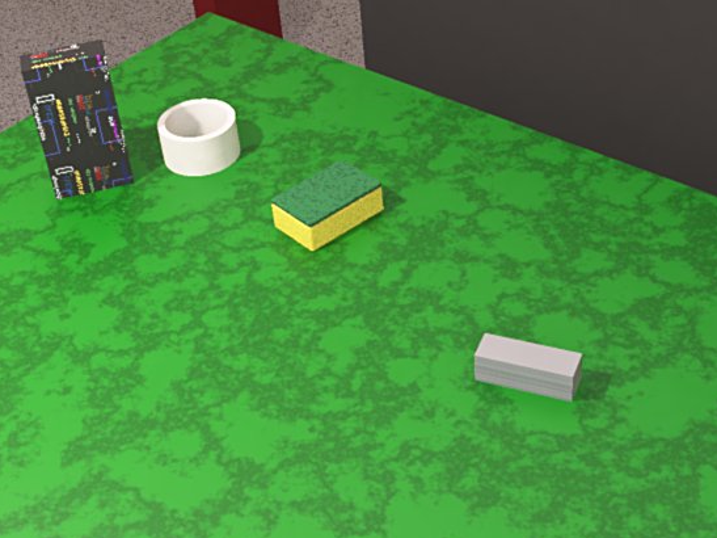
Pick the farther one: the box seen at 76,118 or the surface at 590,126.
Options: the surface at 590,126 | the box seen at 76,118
the surface at 590,126
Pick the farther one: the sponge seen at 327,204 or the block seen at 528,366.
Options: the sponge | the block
the sponge
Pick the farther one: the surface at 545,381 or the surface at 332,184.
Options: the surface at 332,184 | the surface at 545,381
the surface at 332,184
